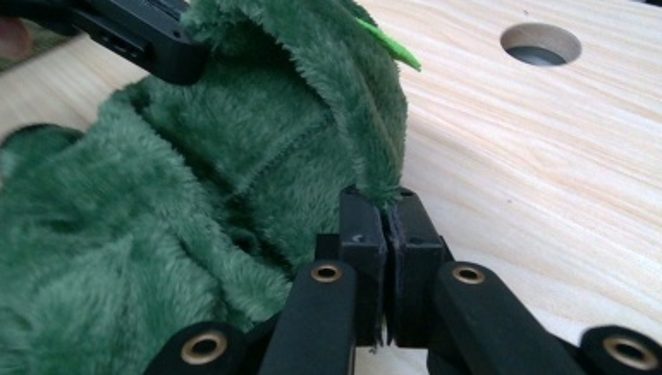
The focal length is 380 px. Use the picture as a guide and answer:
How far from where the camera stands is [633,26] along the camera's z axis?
24.4cm

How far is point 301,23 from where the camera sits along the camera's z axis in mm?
88

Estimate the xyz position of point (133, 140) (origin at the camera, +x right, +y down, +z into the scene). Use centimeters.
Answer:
(-7.1, -1.7, 13.4)

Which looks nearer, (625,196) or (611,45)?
(625,196)

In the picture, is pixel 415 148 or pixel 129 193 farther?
pixel 415 148

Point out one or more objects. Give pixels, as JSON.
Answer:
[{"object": "bright green tag", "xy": [391, 45]}]

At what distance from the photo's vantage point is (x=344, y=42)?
91 mm

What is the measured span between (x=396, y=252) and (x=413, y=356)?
8.1cm

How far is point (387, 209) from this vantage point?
0.09 meters

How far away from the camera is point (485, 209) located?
0.17 meters

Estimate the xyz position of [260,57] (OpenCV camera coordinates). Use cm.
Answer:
(-2.6, -4.8, 13.9)

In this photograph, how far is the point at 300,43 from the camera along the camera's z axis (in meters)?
0.09

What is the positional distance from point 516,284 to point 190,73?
0.497ft

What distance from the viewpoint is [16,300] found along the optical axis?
114 mm

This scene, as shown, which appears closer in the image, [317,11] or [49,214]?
[317,11]

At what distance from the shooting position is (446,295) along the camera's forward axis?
65mm

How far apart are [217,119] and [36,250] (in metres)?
0.07

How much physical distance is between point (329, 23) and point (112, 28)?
0.295 ft
